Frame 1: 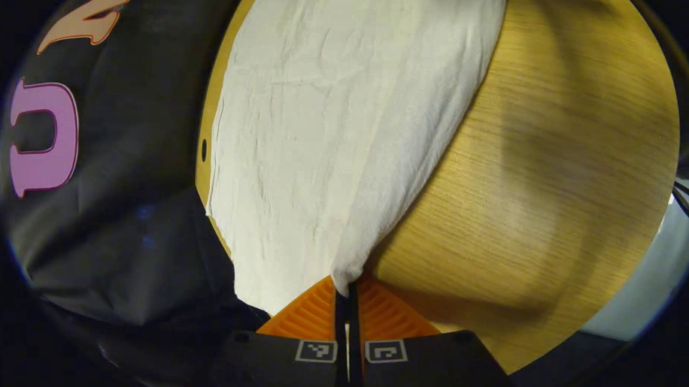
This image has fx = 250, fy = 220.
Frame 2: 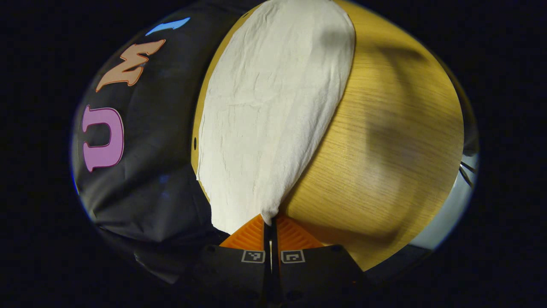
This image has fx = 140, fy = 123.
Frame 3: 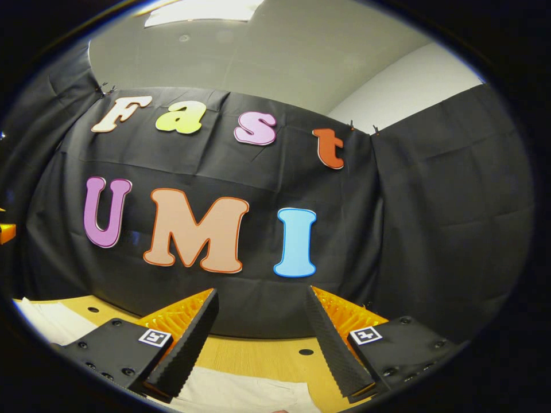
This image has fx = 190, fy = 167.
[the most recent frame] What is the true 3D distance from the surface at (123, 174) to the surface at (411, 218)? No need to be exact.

1253 millimetres

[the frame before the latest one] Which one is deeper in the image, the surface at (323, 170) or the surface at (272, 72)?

the surface at (272, 72)

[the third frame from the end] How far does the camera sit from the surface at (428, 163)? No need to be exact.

94 millimetres

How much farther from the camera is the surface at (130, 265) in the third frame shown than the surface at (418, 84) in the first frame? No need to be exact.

375 millimetres

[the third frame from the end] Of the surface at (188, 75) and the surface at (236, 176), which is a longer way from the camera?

the surface at (188, 75)

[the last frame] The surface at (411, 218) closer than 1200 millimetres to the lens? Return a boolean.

true

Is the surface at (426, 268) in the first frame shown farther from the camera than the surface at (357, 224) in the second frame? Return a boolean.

true

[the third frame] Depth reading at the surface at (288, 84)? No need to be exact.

1669 millimetres

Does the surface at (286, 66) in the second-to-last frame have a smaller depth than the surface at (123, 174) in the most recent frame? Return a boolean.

true

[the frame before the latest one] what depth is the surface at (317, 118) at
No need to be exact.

89 millimetres

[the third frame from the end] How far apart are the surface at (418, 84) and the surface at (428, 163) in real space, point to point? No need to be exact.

39 millimetres

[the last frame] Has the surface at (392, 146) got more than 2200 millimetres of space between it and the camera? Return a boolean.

false

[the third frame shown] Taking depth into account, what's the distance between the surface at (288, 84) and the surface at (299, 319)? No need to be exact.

2360 millimetres

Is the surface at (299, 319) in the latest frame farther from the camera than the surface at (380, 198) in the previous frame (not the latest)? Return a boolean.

true

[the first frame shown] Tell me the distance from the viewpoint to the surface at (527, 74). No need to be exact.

58 millimetres

